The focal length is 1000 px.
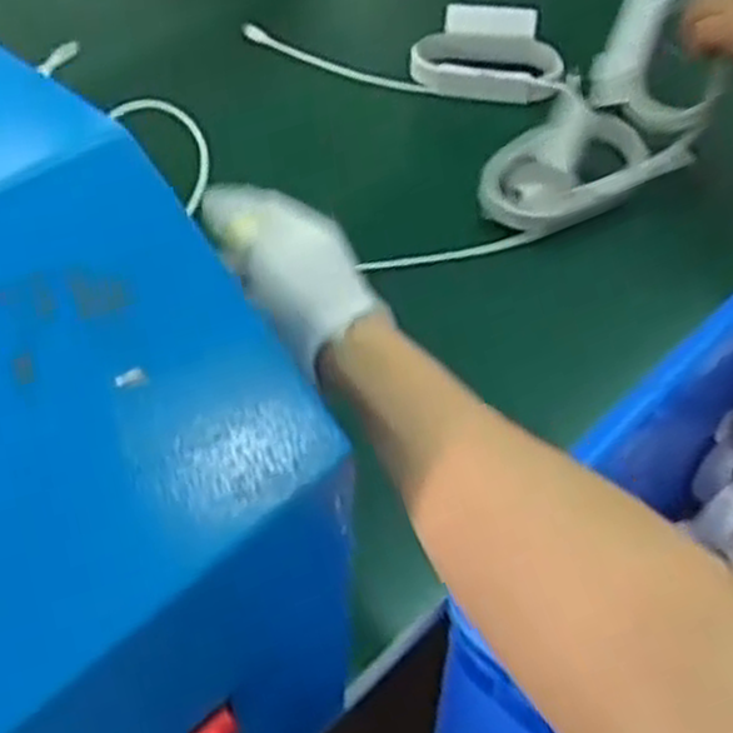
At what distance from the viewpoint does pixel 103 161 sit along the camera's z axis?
1.075 ft

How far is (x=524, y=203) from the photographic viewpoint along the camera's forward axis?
75.5 cm

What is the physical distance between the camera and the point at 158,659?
1.059 ft

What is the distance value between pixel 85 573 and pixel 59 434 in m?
0.043

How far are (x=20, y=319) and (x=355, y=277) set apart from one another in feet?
0.707

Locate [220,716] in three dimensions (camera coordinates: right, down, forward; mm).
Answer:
(-55, 132, 378)

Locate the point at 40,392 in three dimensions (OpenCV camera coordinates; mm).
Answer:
(-102, 8, 306)

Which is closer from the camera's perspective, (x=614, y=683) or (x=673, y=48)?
(x=614, y=683)

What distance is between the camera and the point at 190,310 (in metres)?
0.332

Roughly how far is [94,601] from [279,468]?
73mm

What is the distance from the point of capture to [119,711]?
0.322m

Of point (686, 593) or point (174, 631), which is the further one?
point (686, 593)

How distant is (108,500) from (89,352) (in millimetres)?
48

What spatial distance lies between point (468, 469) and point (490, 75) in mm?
551

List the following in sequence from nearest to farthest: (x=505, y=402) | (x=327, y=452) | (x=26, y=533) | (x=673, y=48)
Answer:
(x=26, y=533) → (x=327, y=452) → (x=505, y=402) → (x=673, y=48)

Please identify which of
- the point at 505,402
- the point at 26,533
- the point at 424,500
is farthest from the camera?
the point at 505,402

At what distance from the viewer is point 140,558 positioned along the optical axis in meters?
0.311

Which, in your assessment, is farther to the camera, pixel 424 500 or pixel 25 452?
pixel 424 500

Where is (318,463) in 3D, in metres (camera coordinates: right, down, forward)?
(-0.017, 0.033, 0.343)

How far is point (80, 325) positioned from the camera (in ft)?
1.036

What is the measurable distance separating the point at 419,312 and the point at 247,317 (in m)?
0.433

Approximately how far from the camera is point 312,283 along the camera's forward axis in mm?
484

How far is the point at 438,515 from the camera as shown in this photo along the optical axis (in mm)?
420
